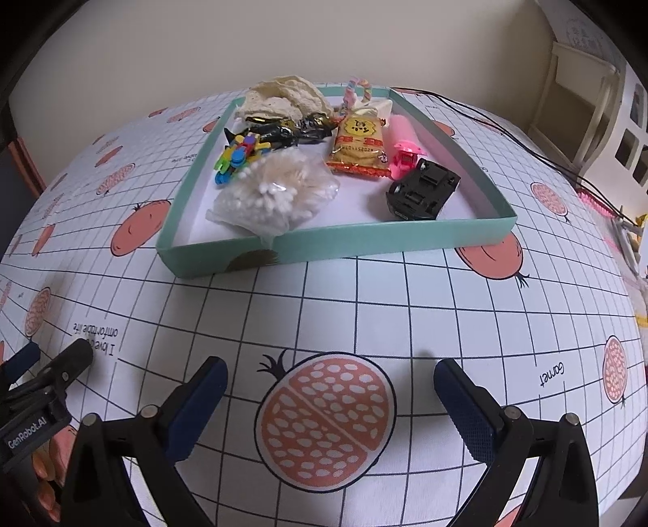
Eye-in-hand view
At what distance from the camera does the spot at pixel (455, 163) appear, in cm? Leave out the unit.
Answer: 18.9
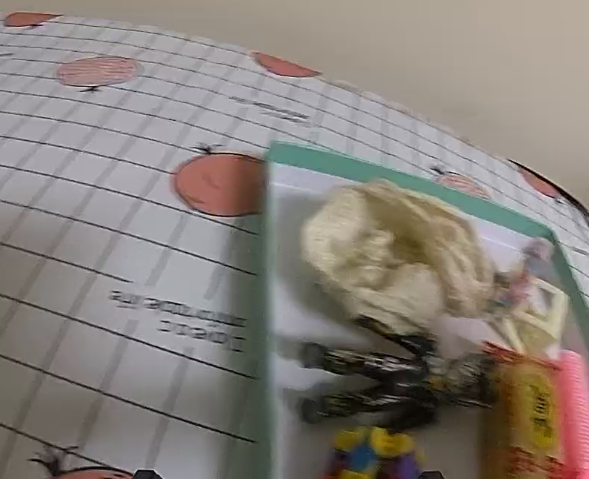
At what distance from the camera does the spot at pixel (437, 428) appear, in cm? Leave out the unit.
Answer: 20.3
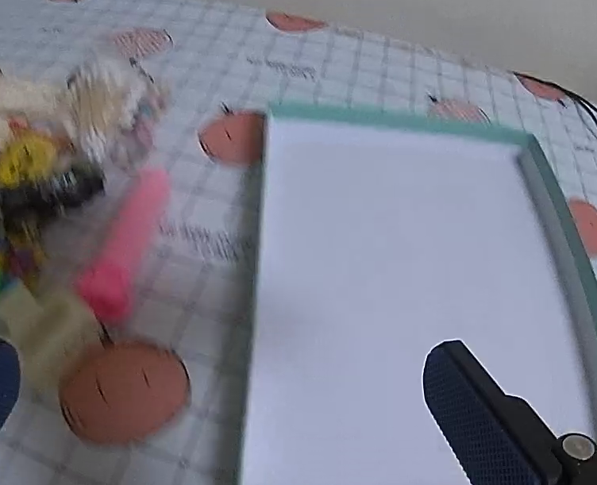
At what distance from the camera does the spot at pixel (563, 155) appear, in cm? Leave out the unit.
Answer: 42.1
